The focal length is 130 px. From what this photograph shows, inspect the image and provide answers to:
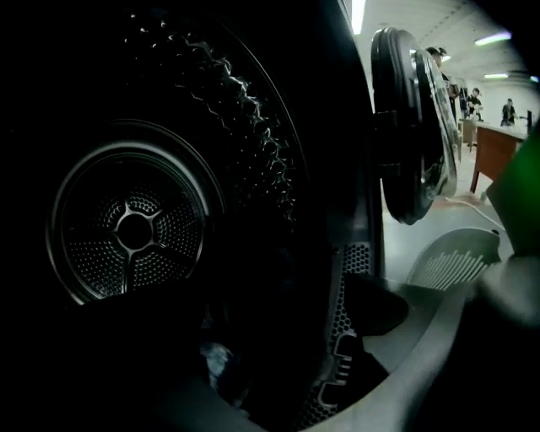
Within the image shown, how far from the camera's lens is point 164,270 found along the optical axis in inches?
11.41

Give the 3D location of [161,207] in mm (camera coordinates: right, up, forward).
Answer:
(-336, 22, 316)

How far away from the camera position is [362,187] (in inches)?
5.41

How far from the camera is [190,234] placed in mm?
374

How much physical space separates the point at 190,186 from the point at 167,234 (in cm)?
16.6

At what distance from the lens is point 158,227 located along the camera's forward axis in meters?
0.300

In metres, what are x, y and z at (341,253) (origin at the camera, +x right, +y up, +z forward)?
(0.096, -0.053, 0.160)

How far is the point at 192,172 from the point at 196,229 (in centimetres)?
18.6

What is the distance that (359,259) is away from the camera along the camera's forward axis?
14.6 centimetres

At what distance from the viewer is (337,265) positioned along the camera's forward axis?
15.4cm

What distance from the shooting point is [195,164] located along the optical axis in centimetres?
33.3

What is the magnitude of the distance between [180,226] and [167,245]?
7.2 cm

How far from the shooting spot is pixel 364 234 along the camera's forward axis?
0.499 feet

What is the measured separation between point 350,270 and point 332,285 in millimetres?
32

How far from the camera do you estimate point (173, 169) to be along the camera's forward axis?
1.026ft

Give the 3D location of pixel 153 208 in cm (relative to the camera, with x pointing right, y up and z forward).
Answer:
(-34.7, 1.9, 29.3)
